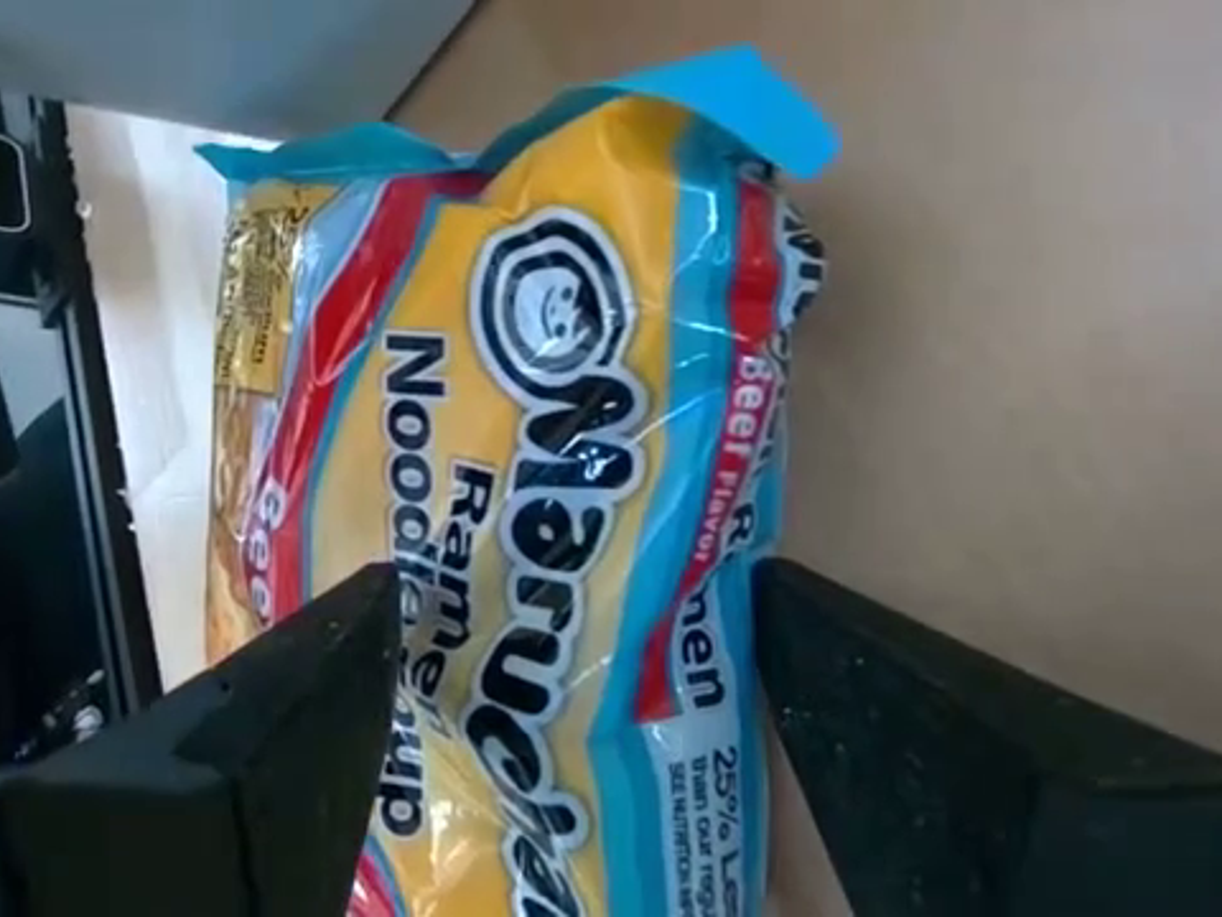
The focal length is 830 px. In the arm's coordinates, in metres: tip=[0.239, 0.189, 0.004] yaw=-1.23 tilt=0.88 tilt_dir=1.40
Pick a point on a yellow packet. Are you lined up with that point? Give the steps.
Yellow packet: at (568, 434)
Spot straight below the gripper: (599, 600)
Error right in the picture ~ 0.011 m, after correcting for the viewing angle (in raw pixels, the point is left of the landing spot)
Error up in the picture ~ 0.021 m
Picture right, in the arm's axes = (cos(yaw), sin(yaw)) = (cos(-1.23), sin(-1.23)) = (0.334, -0.942)
Picture up, in the arm's axes = (-sin(yaw), cos(yaw)) = (0.942, 0.334)
Move = error right * picture right + error up * picture up = 0.011 * (0.334, -0.942) + 0.021 * (0.942, 0.334) = (0.023, -0.003) m
Target = tip + move = (0.239, 0.189) + (0.023, -0.003) = (0.262, 0.186) m
Length of the move = sqrt(0.023**2 + (-0.003)**2) = 0.023 m
Lined up (within 0.02 m)? 0.023 >= 0.02, so no
